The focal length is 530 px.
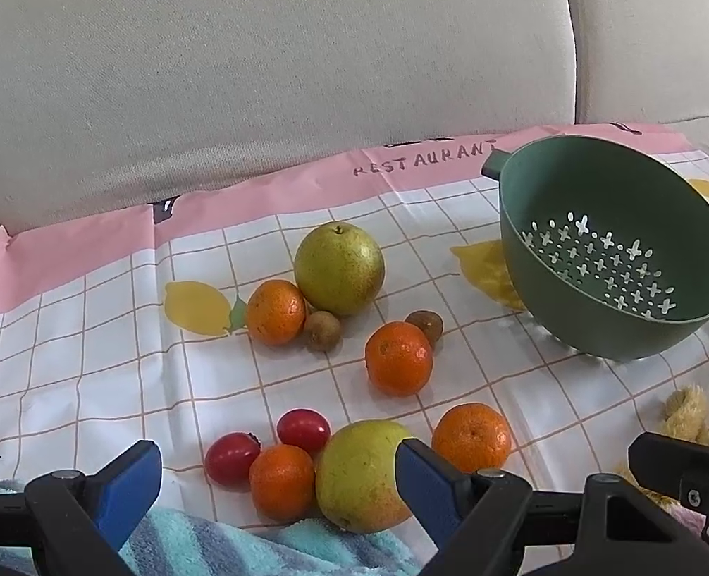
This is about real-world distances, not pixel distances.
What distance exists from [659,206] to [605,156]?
2.52 inches

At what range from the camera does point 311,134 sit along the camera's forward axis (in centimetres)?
55.2

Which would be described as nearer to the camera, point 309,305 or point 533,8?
point 309,305

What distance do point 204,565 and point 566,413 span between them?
0.247 metres

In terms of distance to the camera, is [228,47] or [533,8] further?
[533,8]

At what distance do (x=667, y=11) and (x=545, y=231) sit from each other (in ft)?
1.683

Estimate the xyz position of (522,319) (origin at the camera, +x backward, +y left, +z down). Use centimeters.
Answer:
(-37.9, -12.6, 2.2)

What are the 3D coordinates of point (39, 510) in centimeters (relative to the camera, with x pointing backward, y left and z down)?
(-7.3, 5.3, 3.8)

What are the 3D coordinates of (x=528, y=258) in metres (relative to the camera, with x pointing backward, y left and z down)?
(-0.315, -0.109, -0.019)

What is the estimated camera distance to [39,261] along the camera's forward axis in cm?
46.0

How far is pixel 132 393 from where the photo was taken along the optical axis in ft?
1.117

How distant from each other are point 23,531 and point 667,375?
39.9cm

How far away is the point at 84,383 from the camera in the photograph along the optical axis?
1.134 ft

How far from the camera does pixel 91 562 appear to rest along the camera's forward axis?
62 mm

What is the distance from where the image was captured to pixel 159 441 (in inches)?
12.37

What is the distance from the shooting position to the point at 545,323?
34.1 centimetres

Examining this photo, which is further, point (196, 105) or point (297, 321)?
point (196, 105)

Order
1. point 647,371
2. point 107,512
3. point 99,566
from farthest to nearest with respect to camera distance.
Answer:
point 647,371 → point 107,512 → point 99,566

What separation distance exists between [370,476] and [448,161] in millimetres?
368

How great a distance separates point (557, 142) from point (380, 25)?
24.6cm

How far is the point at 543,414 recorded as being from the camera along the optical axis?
1.070ft

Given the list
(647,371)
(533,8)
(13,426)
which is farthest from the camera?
(533,8)

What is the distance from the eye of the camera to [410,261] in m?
0.419
